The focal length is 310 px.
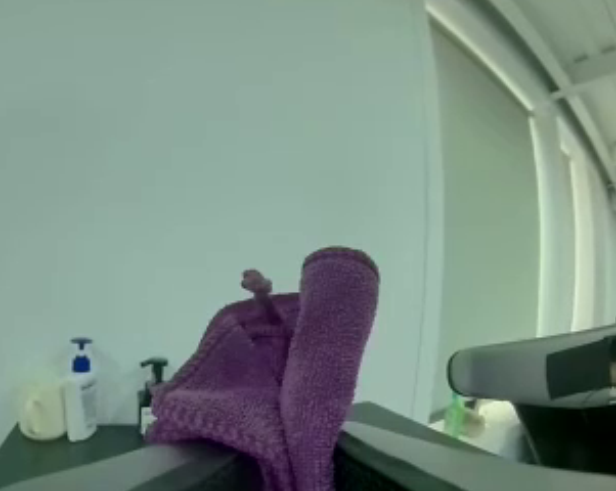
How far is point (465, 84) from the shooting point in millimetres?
1677

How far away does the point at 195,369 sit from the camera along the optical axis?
0.09 meters

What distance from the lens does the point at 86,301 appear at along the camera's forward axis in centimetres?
49.0

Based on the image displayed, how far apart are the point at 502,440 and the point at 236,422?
1.91 meters

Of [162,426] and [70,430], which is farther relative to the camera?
[70,430]

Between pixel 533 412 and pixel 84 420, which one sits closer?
pixel 533 412

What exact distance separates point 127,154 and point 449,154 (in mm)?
1435

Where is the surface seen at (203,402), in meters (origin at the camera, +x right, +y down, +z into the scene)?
(-0.031, 0.047, 0.083)

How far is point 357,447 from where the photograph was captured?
3.17 inches

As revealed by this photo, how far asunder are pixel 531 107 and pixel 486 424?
7.959 ft

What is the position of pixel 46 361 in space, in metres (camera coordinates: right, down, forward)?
(-0.486, 0.211, 0.435)

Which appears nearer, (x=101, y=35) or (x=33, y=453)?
(x=33, y=453)

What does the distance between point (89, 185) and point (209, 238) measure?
0.875ft

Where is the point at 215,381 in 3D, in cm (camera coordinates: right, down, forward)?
(-2.9, 4.4, 9.1)

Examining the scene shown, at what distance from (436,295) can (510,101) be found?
195.7cm

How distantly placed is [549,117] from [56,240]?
3262 mm

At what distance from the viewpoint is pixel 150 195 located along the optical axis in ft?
1.88

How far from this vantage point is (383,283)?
89.0 centimetres

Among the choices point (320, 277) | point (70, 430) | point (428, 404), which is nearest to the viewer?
point (320, 277)

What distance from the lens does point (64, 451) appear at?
354mm

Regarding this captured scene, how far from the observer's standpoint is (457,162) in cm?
151.5

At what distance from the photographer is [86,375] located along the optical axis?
0.43 meters

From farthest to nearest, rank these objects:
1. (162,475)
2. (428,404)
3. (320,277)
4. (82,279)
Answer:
(428,404) > (82,279) > (320,277) > (162,475)
